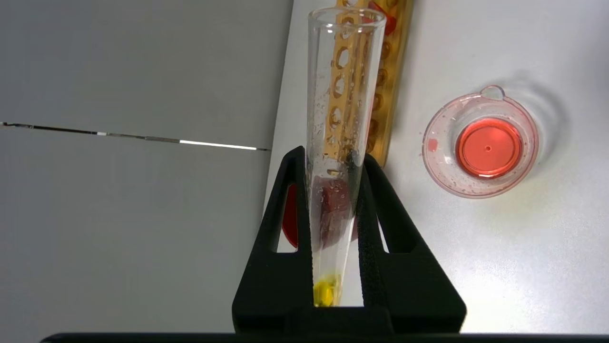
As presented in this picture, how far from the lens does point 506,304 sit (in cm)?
27.4

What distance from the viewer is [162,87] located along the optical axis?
0.40 m

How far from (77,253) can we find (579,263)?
1.664ft

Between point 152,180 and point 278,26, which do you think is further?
point 278,26

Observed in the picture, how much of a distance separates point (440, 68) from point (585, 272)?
218mm

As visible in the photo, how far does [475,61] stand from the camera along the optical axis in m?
0.30

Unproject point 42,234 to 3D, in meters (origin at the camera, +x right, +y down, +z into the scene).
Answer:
(-0.293, 0.073, 0.343)

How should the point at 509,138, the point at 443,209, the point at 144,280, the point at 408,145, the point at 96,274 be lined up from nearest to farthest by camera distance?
1. the point at 509,138
2. the point at 443,209
3. the point at 408,145
4. the point at 96,274
5. the point at 144,280

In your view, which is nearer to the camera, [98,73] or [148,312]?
[98,73]

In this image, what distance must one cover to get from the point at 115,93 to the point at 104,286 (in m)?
0.25

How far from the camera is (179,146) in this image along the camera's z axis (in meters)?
0.42

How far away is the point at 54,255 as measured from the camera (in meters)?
0.35

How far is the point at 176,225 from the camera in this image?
44.5 centimetres

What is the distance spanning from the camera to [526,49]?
268 millimetres

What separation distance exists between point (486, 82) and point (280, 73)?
31.7 centimetres

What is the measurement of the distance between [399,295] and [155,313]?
48.1 cm

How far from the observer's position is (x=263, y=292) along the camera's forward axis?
0.235 feet

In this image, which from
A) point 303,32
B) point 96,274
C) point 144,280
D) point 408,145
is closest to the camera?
point 408,145

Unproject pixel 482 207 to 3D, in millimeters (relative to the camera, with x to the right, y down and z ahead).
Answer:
(173, 37, 291)

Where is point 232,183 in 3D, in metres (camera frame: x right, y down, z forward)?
(-0.110, 0.022, 0.494)

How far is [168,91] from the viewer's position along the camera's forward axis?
1.317ft

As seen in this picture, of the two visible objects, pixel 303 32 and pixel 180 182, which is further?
pixel 303 32

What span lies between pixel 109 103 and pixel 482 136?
409 millimetres
